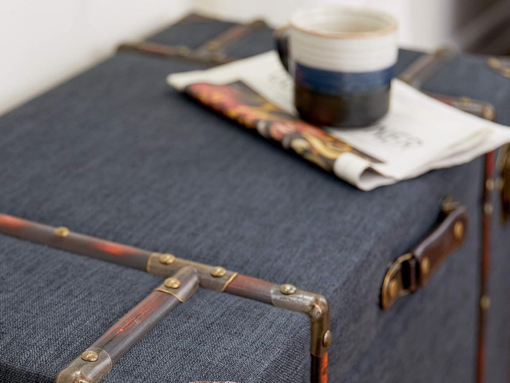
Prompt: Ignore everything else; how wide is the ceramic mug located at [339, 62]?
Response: 8.6 centimeters

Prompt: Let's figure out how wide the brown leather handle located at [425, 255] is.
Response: 2.3 centimeters

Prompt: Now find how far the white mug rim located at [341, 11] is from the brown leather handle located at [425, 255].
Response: 22.1 centimeters

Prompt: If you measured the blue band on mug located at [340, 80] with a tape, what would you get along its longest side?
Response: 7.5 centimeters

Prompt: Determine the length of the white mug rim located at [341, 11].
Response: 8.6 centimeters

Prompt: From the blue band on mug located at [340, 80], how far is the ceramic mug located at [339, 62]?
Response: 1.5 centimeters

